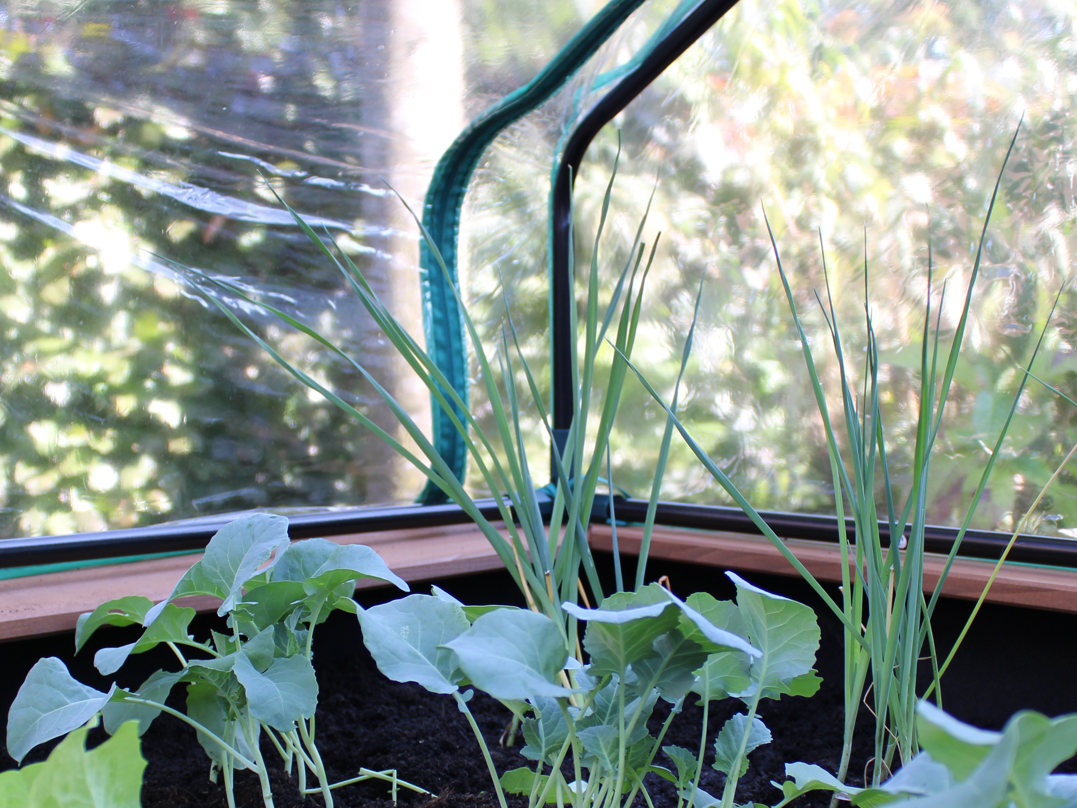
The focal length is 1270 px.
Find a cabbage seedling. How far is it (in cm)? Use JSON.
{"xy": [618, 722], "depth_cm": 42.0}
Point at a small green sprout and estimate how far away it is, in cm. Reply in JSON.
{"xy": [228, 663], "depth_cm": 48.1}
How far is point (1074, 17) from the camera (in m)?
0.666
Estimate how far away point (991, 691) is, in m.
0.667
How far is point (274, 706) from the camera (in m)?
0.457
